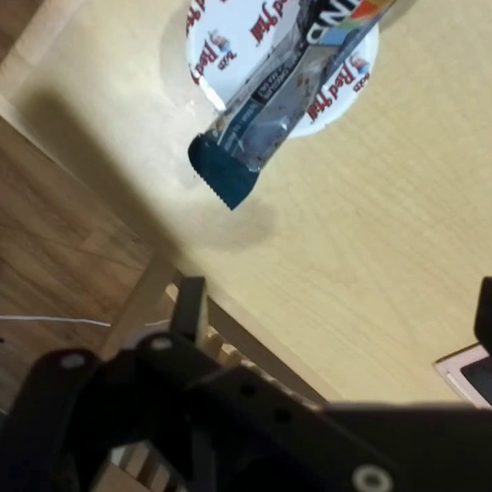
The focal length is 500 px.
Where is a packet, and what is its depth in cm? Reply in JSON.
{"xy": [231, 151], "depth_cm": 26.8}
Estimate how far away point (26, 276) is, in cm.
163.7
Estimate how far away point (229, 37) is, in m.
0.253
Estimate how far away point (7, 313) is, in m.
1.775
